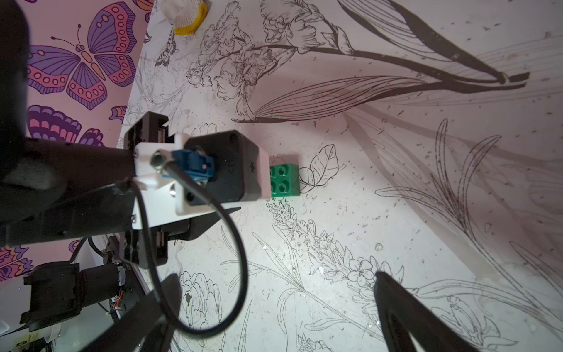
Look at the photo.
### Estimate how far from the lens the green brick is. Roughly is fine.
About 0.20 m.

